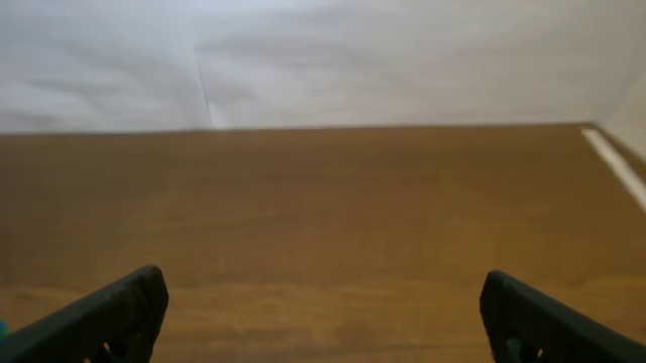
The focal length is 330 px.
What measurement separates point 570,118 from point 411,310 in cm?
57.9

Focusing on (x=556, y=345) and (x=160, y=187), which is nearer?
(x=556, y=345)

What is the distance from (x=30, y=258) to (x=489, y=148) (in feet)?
2.396

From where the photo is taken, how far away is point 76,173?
57.6cm

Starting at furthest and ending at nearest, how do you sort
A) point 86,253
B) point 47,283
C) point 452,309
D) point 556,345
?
point 86,253
point 47,283
point 452,309
point 556,345

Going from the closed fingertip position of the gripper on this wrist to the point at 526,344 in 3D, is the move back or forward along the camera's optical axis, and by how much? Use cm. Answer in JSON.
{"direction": "back", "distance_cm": 2.0}

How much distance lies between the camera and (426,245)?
430 mm

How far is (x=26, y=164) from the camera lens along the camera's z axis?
60.3 cm

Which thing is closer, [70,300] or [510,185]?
[70,300]

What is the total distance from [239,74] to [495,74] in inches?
18.63

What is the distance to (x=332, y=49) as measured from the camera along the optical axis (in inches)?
22.99

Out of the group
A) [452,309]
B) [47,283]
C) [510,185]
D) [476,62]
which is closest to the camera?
[452,309]

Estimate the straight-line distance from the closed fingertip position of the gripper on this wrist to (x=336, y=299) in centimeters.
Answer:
29.1

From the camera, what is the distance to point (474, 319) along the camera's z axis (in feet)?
1.149

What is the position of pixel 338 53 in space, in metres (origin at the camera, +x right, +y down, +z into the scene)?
(0.030, -0.234, 0.588)

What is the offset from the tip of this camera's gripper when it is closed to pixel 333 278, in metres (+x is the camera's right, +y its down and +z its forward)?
(0.014, 0.081, 0.295)

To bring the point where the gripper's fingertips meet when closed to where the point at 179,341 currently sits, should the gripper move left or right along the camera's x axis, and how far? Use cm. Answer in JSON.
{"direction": "left", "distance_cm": 14.7}

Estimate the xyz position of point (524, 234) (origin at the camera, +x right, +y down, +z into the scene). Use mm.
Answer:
(273, 66, 442)

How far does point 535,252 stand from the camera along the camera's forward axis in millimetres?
417

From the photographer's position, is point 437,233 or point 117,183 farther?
point 117,183

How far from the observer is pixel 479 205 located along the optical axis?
488mm

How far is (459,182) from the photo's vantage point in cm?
53.2

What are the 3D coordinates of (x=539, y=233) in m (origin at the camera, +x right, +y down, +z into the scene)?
(0.294, 0.065, 0.443)

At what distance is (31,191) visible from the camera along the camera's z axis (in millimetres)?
541

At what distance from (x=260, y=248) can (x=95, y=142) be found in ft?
1.537

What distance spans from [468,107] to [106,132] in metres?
0.746

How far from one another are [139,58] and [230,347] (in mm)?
534
